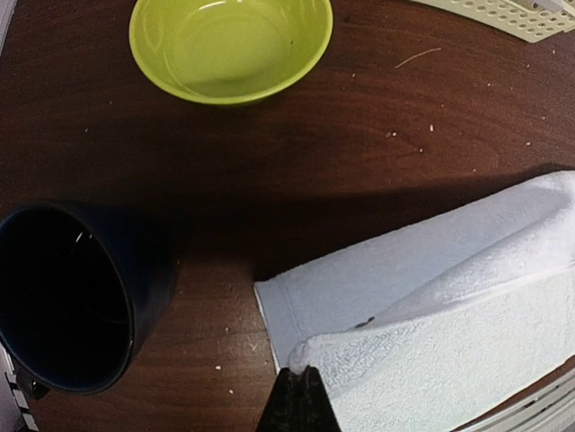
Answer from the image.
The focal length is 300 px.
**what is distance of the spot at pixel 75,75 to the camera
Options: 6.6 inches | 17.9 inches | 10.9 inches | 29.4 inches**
6.6 inches

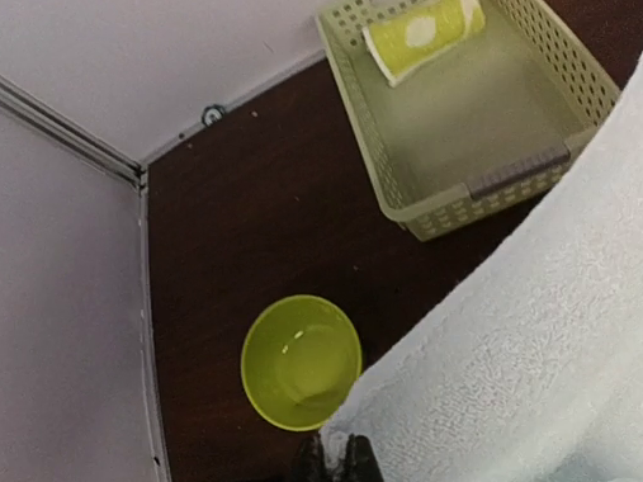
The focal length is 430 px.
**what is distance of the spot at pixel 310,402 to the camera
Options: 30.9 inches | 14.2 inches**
14.2 inches

